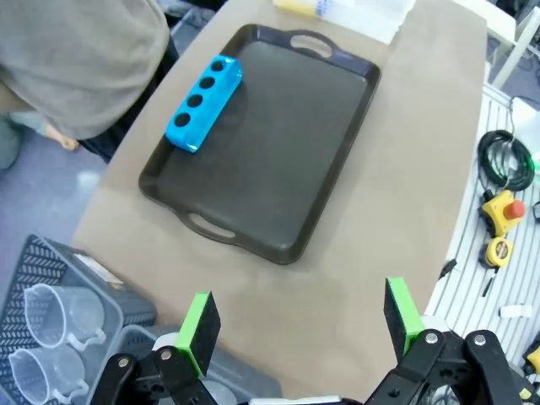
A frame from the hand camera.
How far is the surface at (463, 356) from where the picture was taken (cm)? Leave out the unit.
8.0

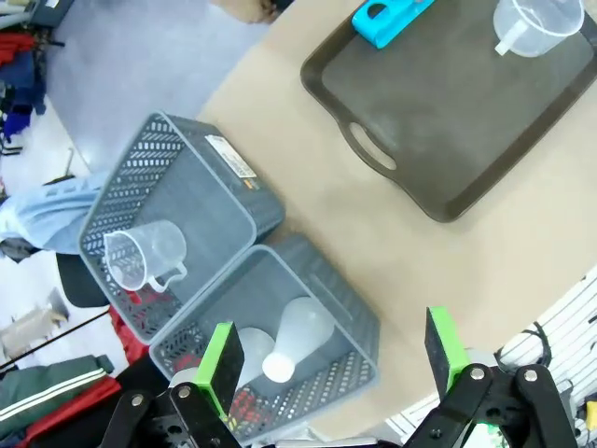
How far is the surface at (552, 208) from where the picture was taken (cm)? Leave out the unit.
37.9

